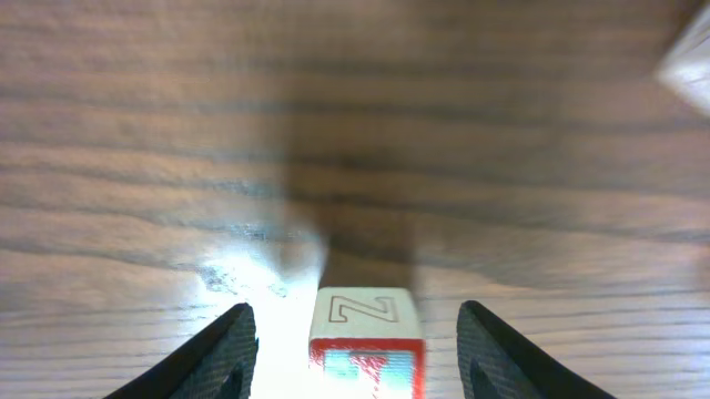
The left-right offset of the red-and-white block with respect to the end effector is 0.5 centimeters to the right.
